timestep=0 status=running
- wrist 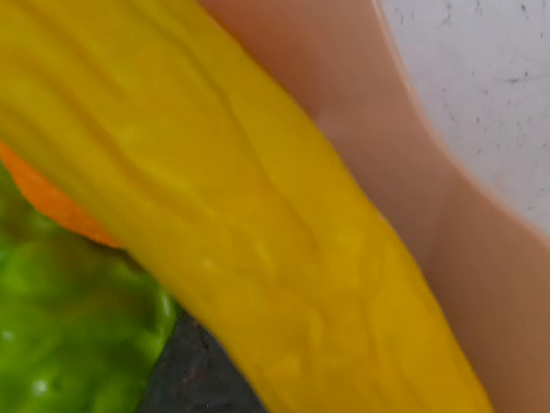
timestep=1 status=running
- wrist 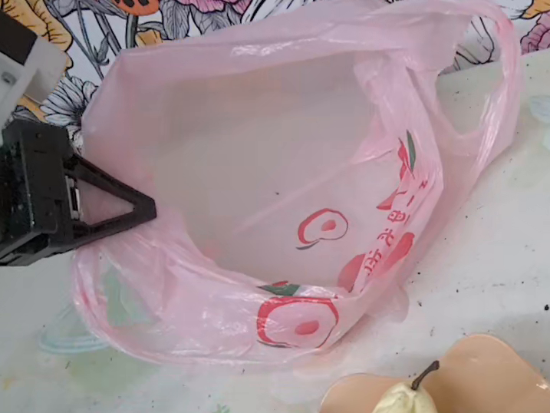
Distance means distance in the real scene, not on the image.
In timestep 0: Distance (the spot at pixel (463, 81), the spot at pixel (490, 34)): 1.6 cm
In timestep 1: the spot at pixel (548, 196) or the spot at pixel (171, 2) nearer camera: the spot at pixel (548, 196)
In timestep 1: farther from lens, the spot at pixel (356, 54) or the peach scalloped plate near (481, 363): the spot at pixel (356, 54)
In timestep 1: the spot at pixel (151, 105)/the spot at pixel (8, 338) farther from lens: the spot at pixel (8, 338)
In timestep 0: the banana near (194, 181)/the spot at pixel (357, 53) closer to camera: the banana near (194, 181)
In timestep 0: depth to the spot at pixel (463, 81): 16.2 cm
